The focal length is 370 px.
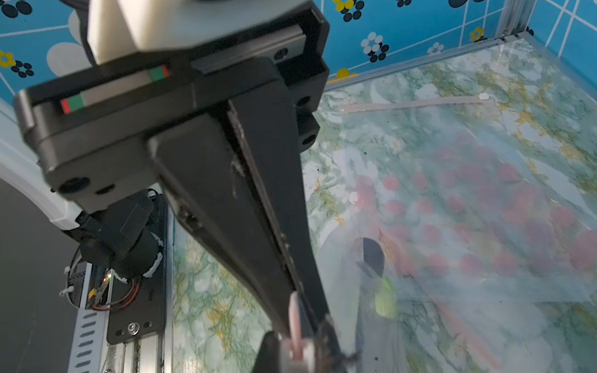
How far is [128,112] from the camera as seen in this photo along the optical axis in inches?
3.90

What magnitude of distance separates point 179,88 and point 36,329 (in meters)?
0.541

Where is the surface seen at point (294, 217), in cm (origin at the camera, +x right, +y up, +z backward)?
(-0.1, -0.8, -11.1)

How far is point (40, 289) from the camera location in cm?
52.6

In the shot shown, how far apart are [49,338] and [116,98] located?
20.30 inches

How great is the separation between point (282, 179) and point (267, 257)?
2.2 cm

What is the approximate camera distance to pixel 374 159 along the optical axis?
59.1cm

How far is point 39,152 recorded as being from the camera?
0.312ft

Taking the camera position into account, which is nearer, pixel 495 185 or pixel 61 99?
pixel 61 99

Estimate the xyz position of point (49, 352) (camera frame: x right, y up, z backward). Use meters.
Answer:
(-0.317, -0.194, -0.476)

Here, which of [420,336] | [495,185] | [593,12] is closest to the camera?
[420,336]

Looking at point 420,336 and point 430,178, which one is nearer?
point 420,336

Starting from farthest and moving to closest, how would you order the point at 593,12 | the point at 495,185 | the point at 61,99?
the point at 593,12 → the point at 495,185 → the point at 61,99

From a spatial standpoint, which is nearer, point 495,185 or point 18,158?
point 18,158

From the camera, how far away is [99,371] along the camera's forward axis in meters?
0.453

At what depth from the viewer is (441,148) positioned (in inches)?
23.32

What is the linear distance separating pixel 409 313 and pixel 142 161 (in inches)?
16.37

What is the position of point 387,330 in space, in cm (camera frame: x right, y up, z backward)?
(10.2, -15.2, -44.9)

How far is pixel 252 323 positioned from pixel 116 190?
0.380 meters

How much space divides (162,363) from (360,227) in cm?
29.6

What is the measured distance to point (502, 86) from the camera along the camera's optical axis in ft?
2.155

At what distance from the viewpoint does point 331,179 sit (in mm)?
576

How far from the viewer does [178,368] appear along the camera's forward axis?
0.445 metres
